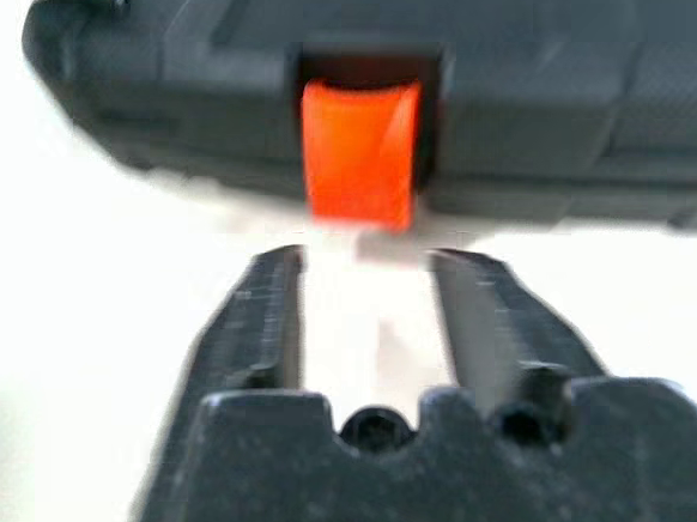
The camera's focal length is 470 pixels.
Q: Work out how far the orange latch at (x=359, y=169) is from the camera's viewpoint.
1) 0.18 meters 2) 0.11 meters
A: 2)
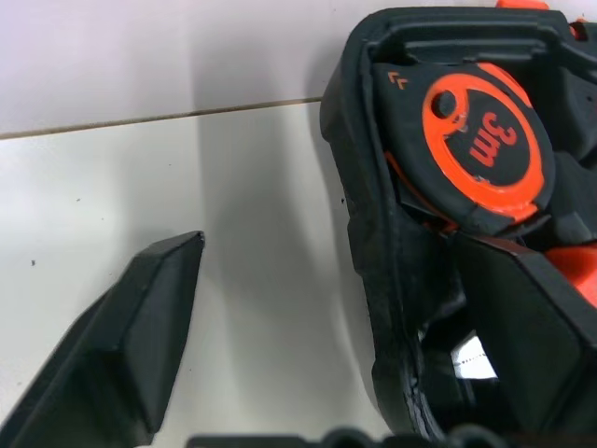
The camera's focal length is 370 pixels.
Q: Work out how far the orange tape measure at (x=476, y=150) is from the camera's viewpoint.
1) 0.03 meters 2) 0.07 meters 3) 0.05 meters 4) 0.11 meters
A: 4)
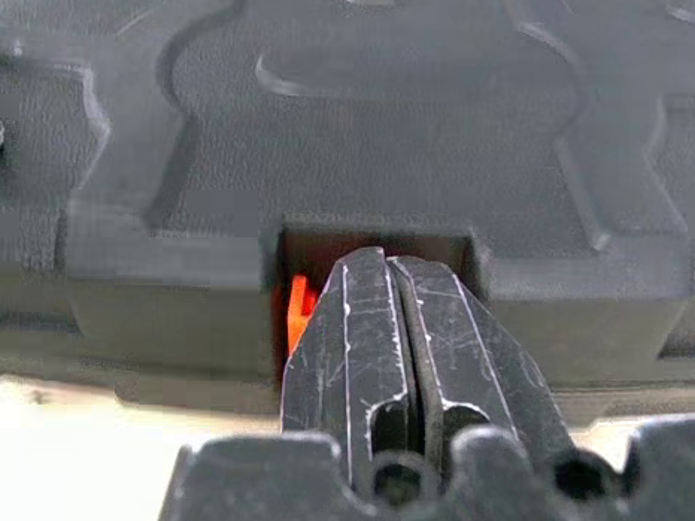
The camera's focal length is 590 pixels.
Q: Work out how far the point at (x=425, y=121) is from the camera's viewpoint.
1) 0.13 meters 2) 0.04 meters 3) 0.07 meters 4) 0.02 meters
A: 1)
